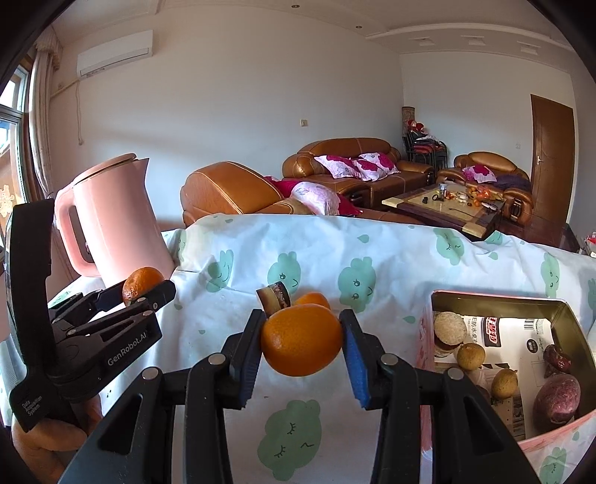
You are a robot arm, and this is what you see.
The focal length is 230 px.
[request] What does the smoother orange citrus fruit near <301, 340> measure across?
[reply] 0.039 meters
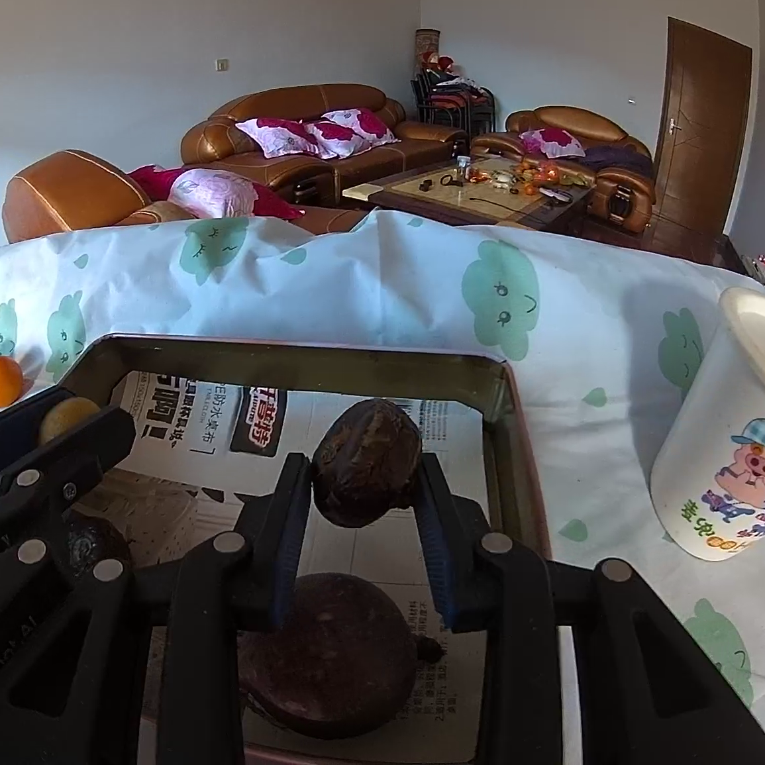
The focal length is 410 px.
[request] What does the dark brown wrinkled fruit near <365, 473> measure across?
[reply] 0.030 meters
